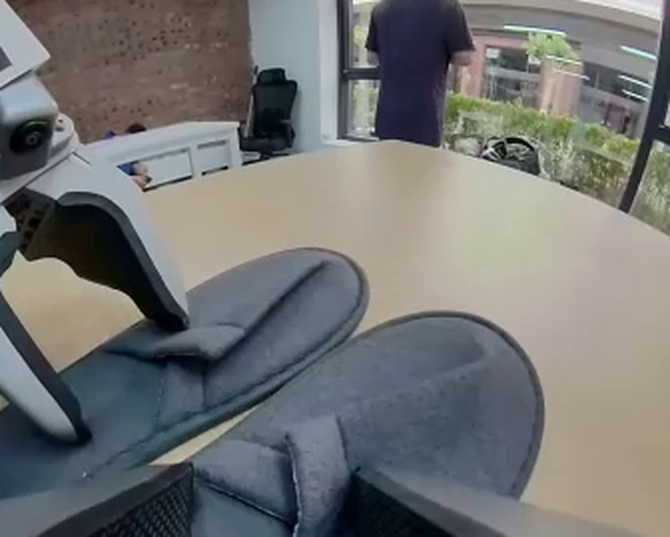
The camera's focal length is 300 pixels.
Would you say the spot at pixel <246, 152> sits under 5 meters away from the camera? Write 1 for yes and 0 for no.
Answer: 1
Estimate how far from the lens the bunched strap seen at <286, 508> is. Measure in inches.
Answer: 3 inches.
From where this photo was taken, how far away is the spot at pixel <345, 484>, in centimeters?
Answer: Depth: 8 centimeters.
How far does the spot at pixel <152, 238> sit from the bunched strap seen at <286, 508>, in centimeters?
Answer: That's roughly 13 centimeters.
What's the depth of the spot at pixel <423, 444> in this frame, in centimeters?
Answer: 10 centimeters or so.
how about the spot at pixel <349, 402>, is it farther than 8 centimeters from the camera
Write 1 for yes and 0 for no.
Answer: 1
